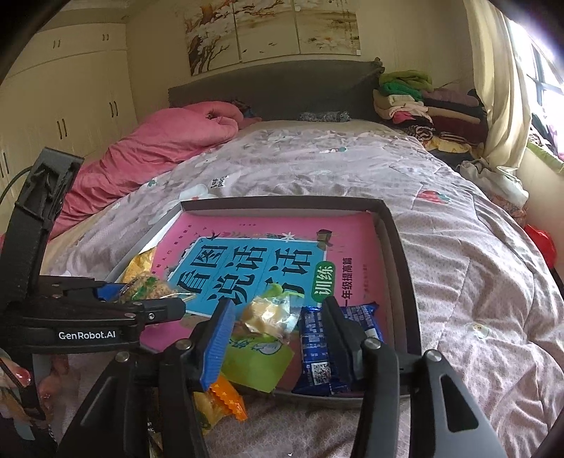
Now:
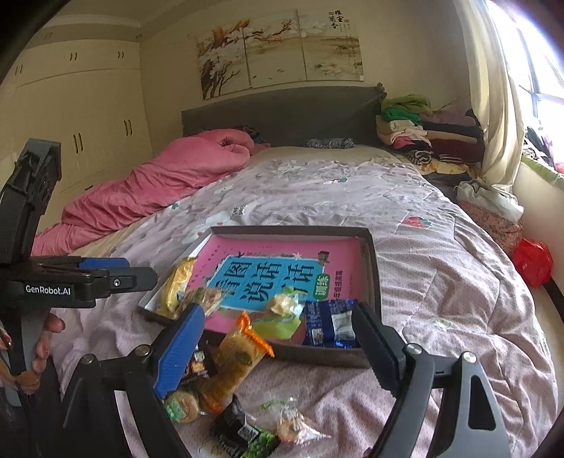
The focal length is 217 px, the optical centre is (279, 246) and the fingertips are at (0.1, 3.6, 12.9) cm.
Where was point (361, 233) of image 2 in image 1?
[373, 206]
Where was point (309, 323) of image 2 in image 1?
[308, 351]
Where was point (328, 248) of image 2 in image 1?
[330, 225]
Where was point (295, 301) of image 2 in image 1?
[285, 308]
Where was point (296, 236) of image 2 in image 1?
[287, 210]
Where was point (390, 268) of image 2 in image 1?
[414, 254]
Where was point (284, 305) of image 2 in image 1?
[268, 318]
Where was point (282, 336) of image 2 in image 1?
[262, 387]
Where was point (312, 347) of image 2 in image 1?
[311, 393]
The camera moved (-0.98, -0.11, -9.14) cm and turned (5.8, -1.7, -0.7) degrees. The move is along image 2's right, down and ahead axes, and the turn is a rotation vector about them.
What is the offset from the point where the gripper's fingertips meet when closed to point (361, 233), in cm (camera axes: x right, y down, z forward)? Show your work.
In image 1: (373, 206)
Lens distortion: too large to triangulate
Depth: about 33.5 cm
Right of the camera: about 13.3 cm
Down from the camera: about -2.2 cm
From the fingertips = (right, down, depth) - fingertips = (13.3, -2.2, 33.5) - (0.1, 3.6, 12.9) = (13.2, -5.8, 20.6) cm
Would closing now pinch that exact spot? no
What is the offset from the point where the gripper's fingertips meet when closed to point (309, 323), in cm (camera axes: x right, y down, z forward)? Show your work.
In image 1: (308, 351)
Lens distortion: small
Without the rotation = (308, 351) rotated by (-5.8, 1.7, 0.7) degrees = (315, 381)
Shift in y = 381 - 323 = 58 px
Pixels from centre = 381 - 246 = 135 px
Depth = (focal length * move down - pixels from centre * move ahead) / shift = (217 * (-0.11) - 135 * (-9.14)) / 58 = (-23.87 - (-1233.9)) / 58 = 1210.03 / 58 = 20.9 cm
Right of the camera: about 3.1 cm
Down from the camera: about 7.8 cm
From the fingertips = (right, down, depth) - fingertips = (3.1, 7.8, 20.9) - (0.1, 3.6, 12.9) = (3.0, 4.2, 8.0) cm
Would closing now pinch that exact spot? no
